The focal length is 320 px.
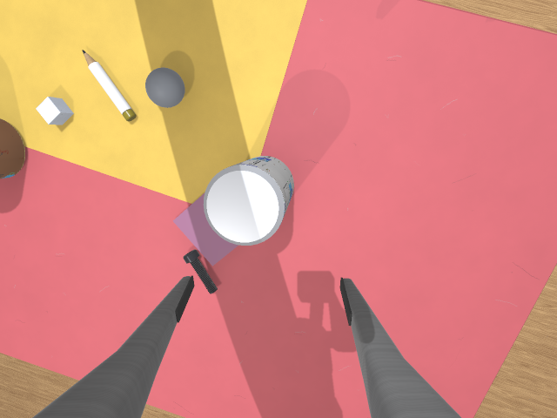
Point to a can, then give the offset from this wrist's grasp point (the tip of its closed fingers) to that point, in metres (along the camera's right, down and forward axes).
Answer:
(249, 199), offset (-0.017, -0.042, 0.096)

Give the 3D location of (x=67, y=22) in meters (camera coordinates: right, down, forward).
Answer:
(-0.235, -0.208, 0.357)

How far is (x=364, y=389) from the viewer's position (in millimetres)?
418

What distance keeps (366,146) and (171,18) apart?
0.821ft

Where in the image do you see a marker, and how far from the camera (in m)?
[110, 88], 0.356 m

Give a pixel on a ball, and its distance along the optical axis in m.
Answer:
(164, 87), 0.324 m

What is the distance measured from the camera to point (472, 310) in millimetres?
379

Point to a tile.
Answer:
[203,232]

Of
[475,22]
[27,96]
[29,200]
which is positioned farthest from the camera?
[29,200]

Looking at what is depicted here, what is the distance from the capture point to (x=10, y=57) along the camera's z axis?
0.373 metres

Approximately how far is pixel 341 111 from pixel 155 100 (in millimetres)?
195

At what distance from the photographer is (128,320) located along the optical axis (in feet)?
1.429

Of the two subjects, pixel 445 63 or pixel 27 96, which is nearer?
pixel 445 63

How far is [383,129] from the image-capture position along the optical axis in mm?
347

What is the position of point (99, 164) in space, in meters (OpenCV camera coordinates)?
(-0.217, -0.055, 0.390)

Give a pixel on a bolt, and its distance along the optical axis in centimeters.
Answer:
(200,270), 39.3 centimeters

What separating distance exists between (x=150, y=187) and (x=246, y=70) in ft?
0.583

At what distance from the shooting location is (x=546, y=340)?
1.067 metres

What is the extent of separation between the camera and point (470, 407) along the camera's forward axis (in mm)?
407

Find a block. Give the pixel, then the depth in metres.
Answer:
(54, 111), 0.359 metres

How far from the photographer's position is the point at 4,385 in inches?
54.26

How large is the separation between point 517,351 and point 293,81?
48.34 inches

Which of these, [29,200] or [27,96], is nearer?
[27,96]
